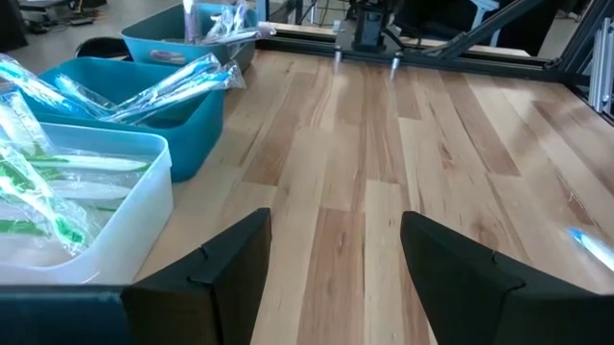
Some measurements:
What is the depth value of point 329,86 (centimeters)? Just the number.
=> 49.2
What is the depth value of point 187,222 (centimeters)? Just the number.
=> 26.8
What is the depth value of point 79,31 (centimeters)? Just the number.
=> 301.0
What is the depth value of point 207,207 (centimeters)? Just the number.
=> 28.3
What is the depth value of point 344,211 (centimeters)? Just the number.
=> 29.1
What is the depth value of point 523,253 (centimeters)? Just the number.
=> 26.5
